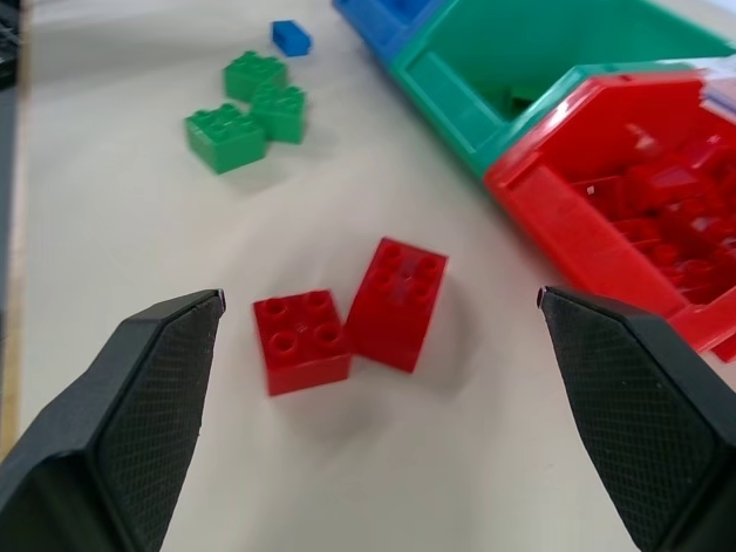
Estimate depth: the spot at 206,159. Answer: 0.245m.
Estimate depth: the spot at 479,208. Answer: 0.250m.
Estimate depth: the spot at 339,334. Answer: 0.160m.
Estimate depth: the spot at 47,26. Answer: 0.325m.
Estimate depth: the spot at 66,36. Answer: 0.321m.
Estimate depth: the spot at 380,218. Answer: 0.236m.
